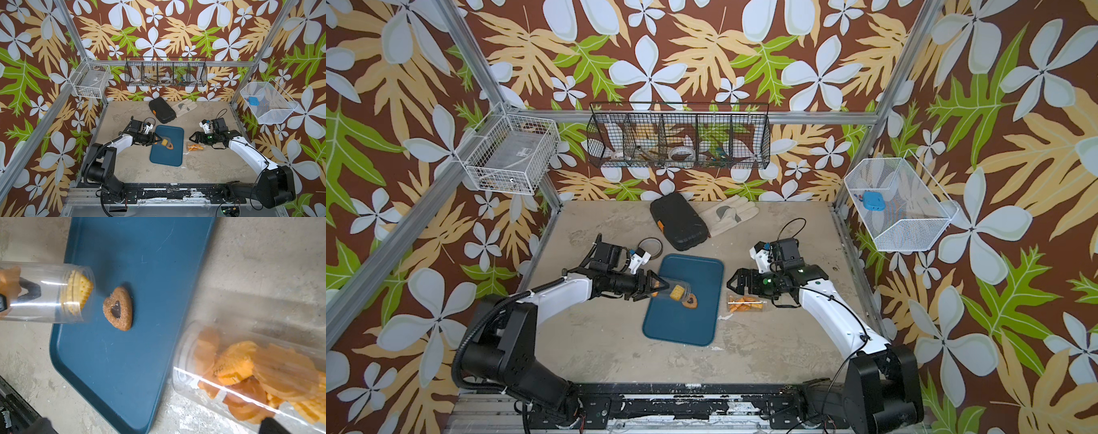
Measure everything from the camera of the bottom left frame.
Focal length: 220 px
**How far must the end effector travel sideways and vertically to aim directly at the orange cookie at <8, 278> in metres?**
left: 0.157, up: 0.011

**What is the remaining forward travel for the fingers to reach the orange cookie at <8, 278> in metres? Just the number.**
0.156

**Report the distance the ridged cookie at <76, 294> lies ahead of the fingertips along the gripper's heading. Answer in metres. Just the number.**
0.148

